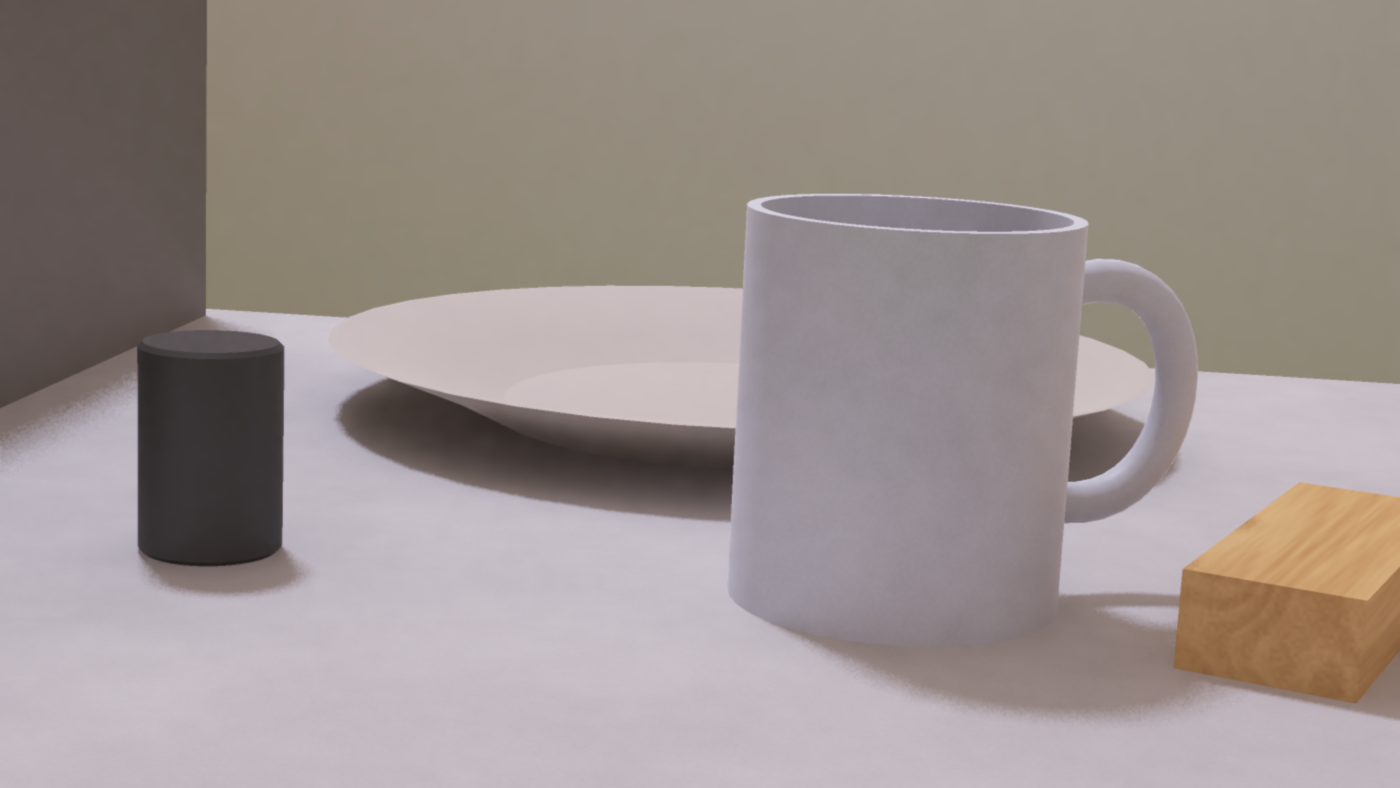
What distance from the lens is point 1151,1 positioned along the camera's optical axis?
3.083 meters

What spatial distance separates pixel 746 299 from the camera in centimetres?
48.3

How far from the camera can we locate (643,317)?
79.8 centimetres

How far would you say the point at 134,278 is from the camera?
0.768 metres

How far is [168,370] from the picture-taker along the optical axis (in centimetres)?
49.2

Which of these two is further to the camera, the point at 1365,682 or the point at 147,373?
the point at 147,373

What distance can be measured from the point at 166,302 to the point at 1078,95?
2.482m

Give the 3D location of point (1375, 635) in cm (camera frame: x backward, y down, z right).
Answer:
(-45.1, 5.0, 14.1)

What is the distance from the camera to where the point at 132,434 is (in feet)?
2.080

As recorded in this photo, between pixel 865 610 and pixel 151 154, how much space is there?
41.0 centimetres

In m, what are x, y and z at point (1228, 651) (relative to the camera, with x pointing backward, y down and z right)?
(-0.453, 0.054, 0.111)

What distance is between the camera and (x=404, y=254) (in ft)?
11.491

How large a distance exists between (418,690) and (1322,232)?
281.8cm

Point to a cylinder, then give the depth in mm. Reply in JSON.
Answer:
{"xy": [210, 447], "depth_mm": 495}

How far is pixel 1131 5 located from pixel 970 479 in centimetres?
275.1

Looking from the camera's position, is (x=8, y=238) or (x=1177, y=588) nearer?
(x=1177, y=588)

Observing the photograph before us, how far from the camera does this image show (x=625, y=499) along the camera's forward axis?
0.584 meters

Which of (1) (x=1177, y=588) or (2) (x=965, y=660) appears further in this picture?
(1) (x=1177, y=588)
